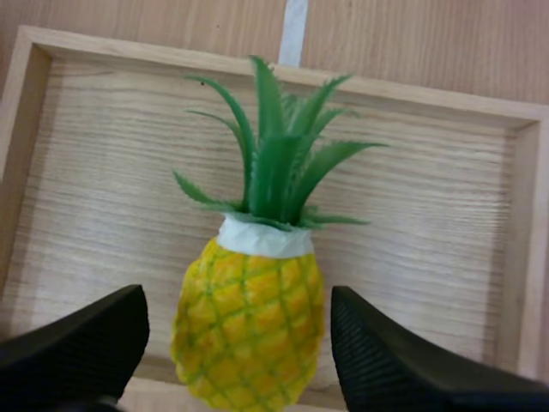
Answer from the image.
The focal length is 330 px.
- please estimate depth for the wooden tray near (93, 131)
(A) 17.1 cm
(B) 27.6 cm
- A
